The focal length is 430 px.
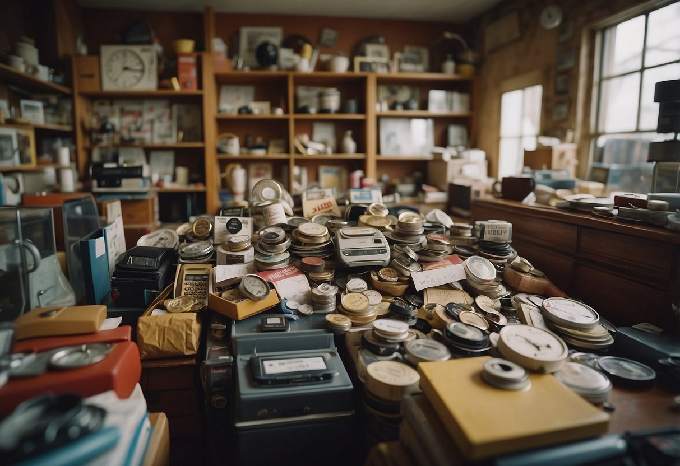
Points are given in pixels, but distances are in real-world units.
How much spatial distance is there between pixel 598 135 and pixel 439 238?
218cm

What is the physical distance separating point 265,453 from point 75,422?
2.28 ft

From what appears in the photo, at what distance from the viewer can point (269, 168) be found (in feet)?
16.7

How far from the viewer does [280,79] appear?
4898 mm

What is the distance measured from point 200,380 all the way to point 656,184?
2522mm

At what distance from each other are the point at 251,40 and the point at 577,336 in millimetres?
4528

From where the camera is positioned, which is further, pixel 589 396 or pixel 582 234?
pixel 582 234

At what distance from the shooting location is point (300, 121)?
5219mm

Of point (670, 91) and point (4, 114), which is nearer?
point (670, 91)

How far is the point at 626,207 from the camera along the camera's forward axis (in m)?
2.17

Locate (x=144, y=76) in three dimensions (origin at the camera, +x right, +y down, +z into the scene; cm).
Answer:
(-201, -161, 447)

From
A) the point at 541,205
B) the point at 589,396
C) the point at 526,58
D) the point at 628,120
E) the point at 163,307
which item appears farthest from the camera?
the point at 526,58

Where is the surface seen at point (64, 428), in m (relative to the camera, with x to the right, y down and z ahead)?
(-0.66, 0.47, 1.04)

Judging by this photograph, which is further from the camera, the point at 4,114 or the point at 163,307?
the point at 4,114

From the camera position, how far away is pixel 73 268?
265 cm

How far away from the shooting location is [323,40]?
5.09m

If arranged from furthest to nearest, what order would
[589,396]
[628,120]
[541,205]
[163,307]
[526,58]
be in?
[526,58]
[628,120]
[541,205]
[163,307]
[589,396]

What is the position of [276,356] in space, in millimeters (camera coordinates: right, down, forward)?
(-249, 482, 1693)

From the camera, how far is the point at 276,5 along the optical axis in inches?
183

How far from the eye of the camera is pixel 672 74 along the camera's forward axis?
9.60 ft

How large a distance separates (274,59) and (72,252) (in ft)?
9.63

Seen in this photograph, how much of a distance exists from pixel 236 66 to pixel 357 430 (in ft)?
13.2

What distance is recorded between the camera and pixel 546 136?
4047 mm
